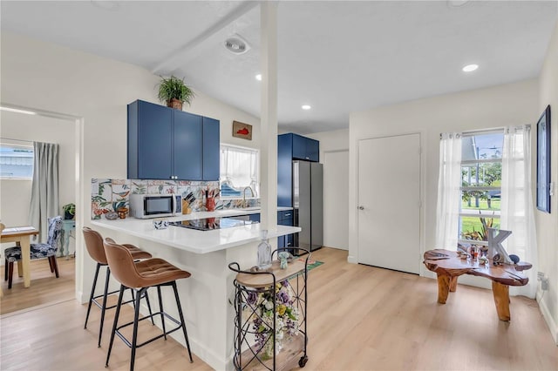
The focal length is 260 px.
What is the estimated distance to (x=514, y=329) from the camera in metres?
2.27

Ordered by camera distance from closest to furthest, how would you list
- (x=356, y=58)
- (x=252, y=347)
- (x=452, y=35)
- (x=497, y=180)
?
1. (x=252, y=347)
2. (x=452, y=35)
3. (x=356, y=58)
4. (x=497, y=180)

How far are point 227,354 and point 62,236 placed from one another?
4310 millimetres

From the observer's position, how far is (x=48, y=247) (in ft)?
11.5

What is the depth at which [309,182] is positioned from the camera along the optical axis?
498 centimetres

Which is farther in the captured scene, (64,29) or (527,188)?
(527,188)

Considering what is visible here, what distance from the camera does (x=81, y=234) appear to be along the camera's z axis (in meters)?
2.87

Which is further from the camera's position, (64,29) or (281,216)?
(281,216)

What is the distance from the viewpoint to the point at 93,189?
2887 millimetres

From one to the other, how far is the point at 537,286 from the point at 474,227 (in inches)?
31.7

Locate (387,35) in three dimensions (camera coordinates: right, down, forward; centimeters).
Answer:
(96, -133, 231)

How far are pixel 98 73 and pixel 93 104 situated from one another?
35 centimetres

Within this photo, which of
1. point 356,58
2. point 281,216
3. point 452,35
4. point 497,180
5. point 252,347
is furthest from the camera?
point 281,216

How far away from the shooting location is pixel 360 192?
13.7ft

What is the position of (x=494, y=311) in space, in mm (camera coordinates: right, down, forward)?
(2145, 1252, 2605)

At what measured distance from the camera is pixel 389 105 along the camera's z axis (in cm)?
388

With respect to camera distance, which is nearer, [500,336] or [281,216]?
[500,336]

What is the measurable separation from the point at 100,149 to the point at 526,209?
4.75 metres

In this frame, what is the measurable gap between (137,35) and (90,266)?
8.12 ft

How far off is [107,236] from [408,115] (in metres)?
4.14

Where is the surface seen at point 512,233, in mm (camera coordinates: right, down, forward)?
(2639, 548, 2967)

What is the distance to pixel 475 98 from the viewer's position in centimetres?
323

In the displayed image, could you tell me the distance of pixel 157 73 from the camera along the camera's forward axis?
3.30 m
